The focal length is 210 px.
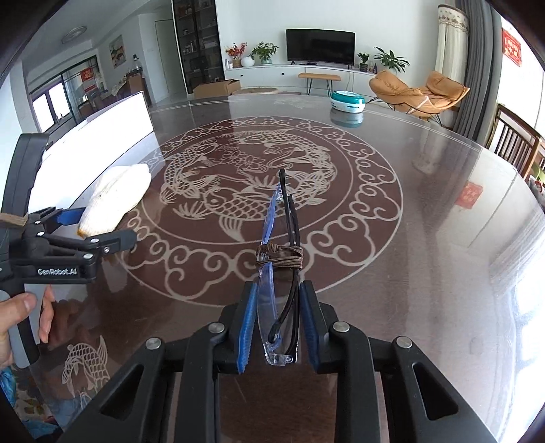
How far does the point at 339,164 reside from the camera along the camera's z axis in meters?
0.222

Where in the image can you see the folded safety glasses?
(277, 300)

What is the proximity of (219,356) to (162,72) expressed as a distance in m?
5.192

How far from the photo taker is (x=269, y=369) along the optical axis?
10.0 centimetres

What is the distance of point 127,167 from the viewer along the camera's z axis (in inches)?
7.37

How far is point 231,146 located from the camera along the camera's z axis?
265 millimetres

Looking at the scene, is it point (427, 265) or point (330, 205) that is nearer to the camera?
point (427, 265)

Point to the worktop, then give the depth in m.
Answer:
(426, 211), 0.170 m

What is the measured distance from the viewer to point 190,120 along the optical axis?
377 mm

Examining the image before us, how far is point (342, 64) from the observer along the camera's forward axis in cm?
192.9

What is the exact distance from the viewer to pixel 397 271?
0.133 meters

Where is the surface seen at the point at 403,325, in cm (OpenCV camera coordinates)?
(8.2, 5.9, 10.7)

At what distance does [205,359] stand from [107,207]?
187 millimetres

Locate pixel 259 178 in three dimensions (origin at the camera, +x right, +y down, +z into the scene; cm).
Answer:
(-1.7, -5.7, 21.0)

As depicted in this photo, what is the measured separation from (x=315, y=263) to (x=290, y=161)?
13.4cm

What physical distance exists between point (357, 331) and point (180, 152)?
0.309 metres

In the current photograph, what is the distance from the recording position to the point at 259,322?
0.378 ft

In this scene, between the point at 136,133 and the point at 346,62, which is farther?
the point at 346,62

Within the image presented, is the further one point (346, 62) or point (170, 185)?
point (346, 62)
